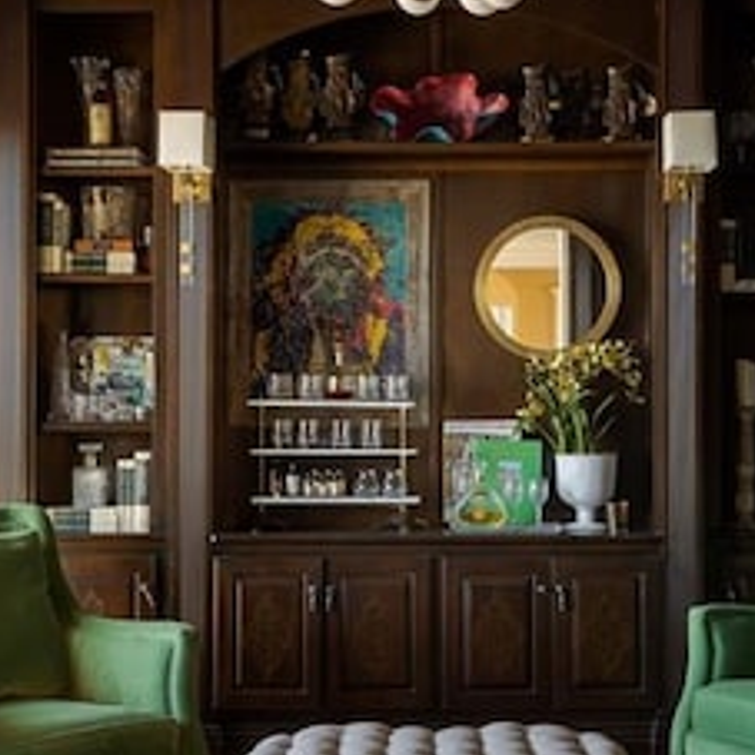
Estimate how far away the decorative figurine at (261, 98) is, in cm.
533.2
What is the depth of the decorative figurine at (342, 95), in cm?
529.7
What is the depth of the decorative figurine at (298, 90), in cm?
530.1
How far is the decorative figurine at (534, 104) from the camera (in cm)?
526.2
